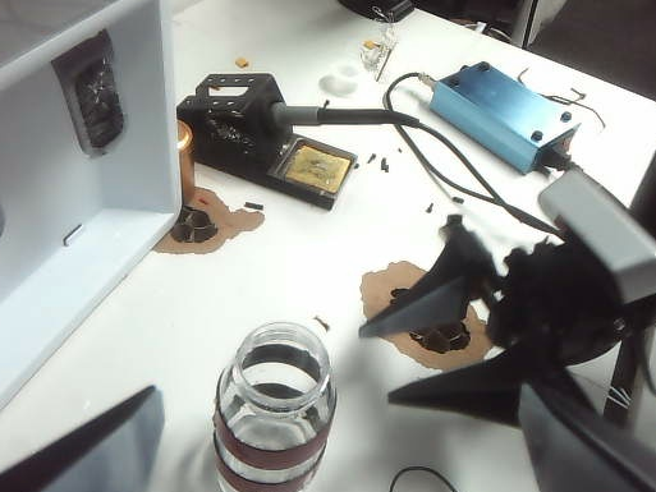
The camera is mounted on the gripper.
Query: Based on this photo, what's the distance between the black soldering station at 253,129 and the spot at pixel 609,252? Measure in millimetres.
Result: 334
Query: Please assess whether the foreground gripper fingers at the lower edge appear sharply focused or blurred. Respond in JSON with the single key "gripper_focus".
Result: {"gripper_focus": "blurred"}
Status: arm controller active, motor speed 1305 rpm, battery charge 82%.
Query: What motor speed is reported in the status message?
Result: The reported motor speed is 1305 rpm.
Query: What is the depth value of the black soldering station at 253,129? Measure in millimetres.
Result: 516
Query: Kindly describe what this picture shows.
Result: The picture shows a white work surface holding an open clear glass jar with brown bands, a black soldering iron stand, a blue metallic device, a white box-like structure and scattered small debris, with dark gripper fingers in the foreground.
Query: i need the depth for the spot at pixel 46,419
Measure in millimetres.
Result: 377
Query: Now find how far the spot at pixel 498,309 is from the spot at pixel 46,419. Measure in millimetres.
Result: 293
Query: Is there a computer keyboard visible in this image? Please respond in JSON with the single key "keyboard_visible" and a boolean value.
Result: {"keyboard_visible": false}
